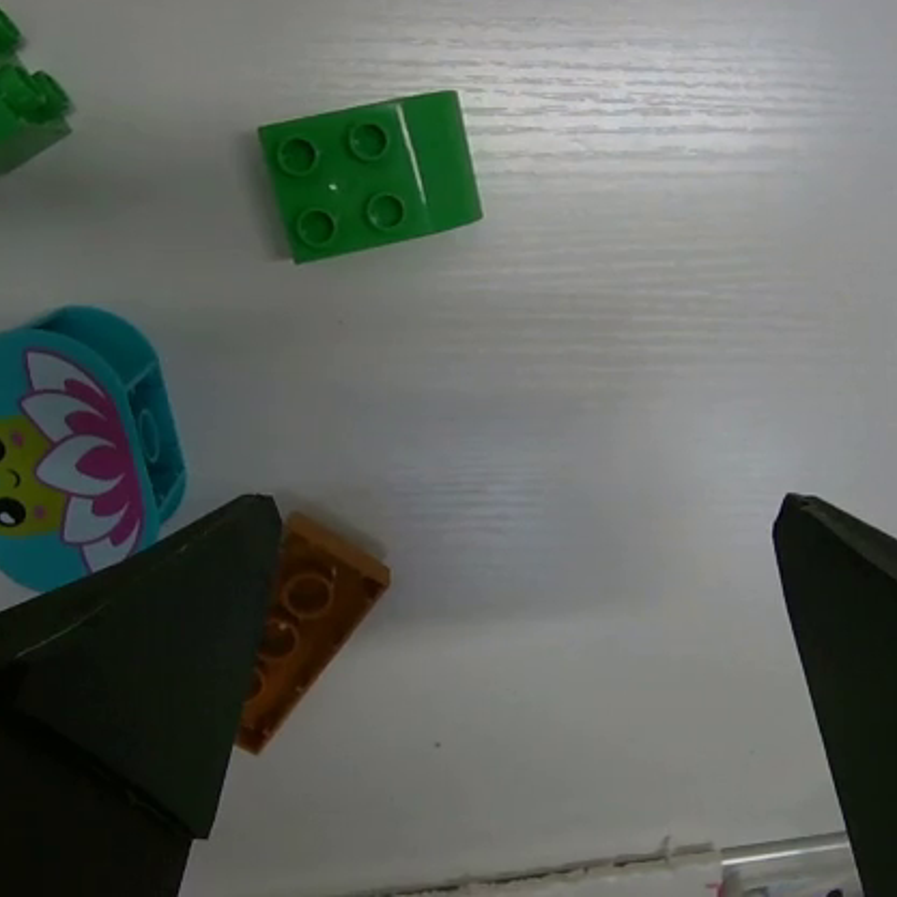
### In the camera's view, shifting the gripper which way, left or right, would widen the sideways gap to the orange brick at (306, 622)?
right

### Say the orange brick at (306, 622) is blown leftward. Does it drift toward the edge or the middle of the image?
the edge

